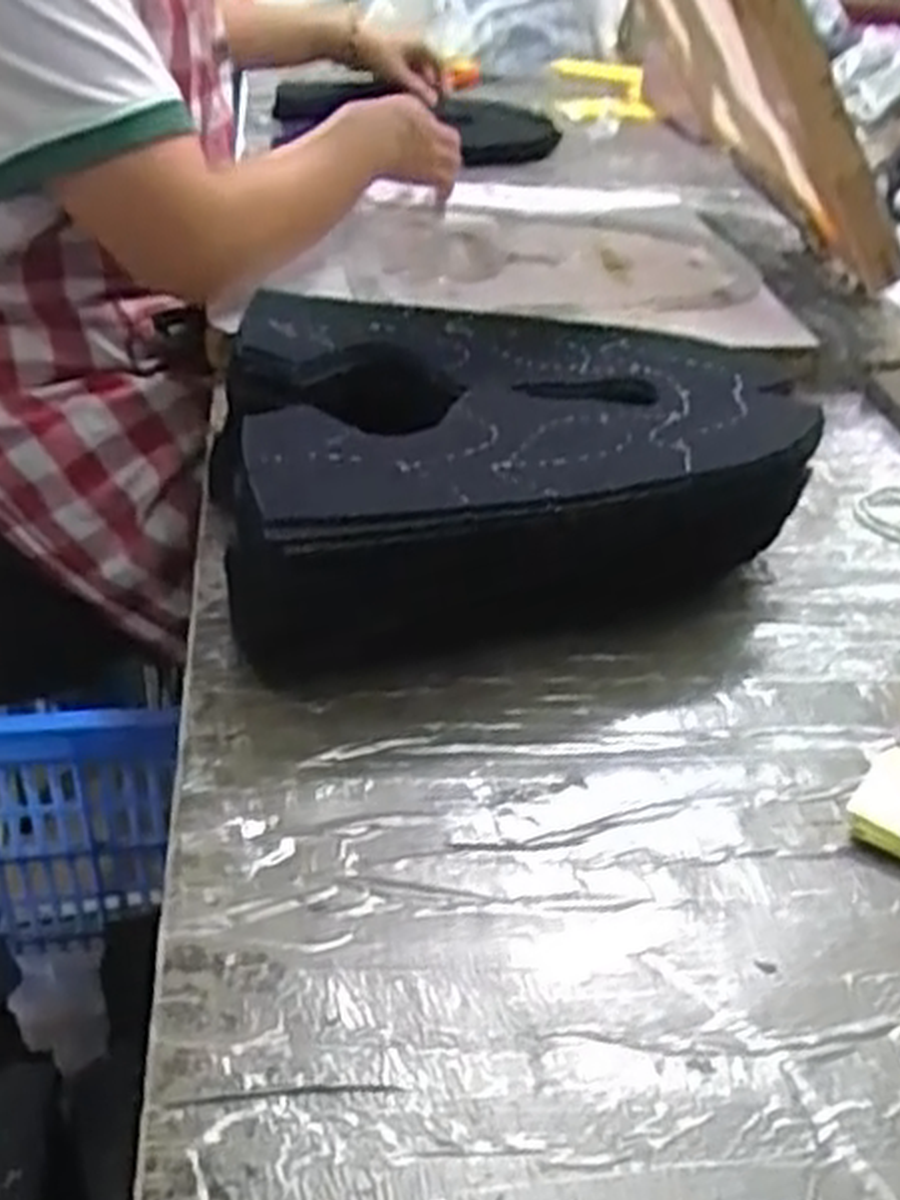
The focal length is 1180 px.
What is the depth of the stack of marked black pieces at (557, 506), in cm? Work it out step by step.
Endpoints: (214, 450), (793, 510)
True size ≈ 31.8 cm
Apparent size = √((793 − 214)² + (510 − 450)²) = 582 px
Distance from the camera = focal length × true size / apparent size = 1180 × 31.8 / 582 = 64.5 cm
